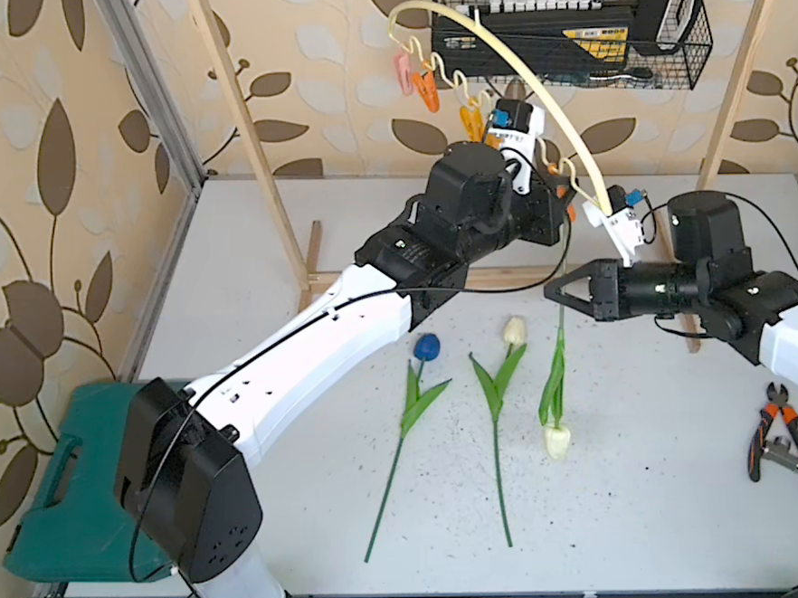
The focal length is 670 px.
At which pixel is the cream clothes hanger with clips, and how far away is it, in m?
(562, 164), 0.710 m
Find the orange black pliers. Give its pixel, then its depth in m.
(777, 398), 0.949 m
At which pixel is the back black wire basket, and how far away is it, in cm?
(534, 11), 84.5 cm
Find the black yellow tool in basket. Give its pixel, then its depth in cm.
(612, 47), 84.7 cm
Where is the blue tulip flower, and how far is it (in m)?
(427, 346), 0.979 m
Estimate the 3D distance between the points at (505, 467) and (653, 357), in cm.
28.6
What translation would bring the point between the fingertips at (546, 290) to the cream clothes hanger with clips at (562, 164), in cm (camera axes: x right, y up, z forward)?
0.9, 14.0, -7.2
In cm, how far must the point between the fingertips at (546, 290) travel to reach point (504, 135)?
20.6
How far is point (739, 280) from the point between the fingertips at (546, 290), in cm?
21.8
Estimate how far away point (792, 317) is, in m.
0.581
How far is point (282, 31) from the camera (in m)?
1.046
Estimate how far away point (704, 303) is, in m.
0.635
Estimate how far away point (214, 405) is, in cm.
46.1
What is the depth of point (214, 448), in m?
0.435
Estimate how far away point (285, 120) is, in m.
1.172
